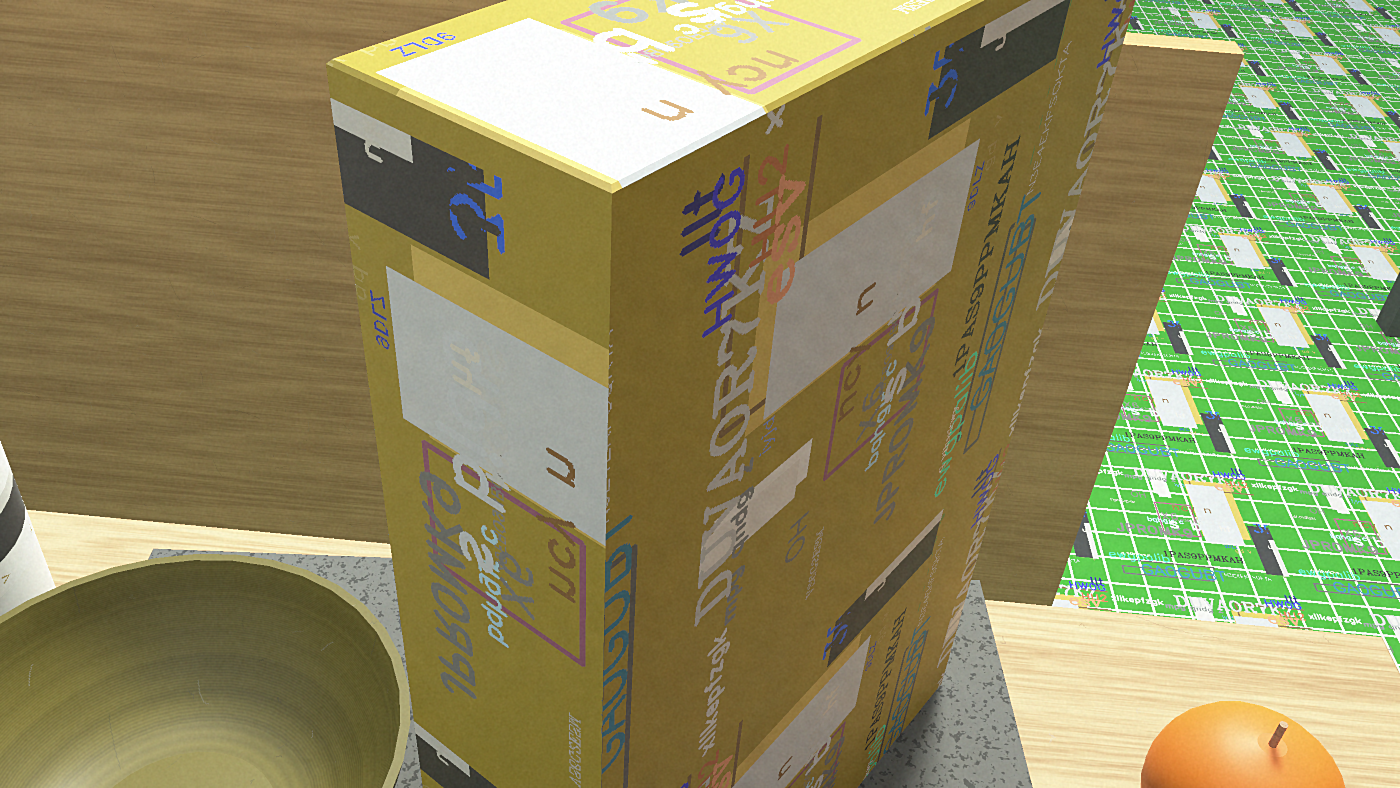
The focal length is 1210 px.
Q: Looking at this photo, what's the depth of the surface at (853, 183)? Report lengths in millimetres. Return JSON.
A: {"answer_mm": 217}
Q: Looking at this photo, what's the depth of the surface at (197, 608)? Report lengths in millimetres. Return JSON.
A: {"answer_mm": 422}
Q: Looking at this photo, what's the depth of the surface at (831, 253)? Report lengths in millimetres. Return JSON.
A: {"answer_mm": 222}
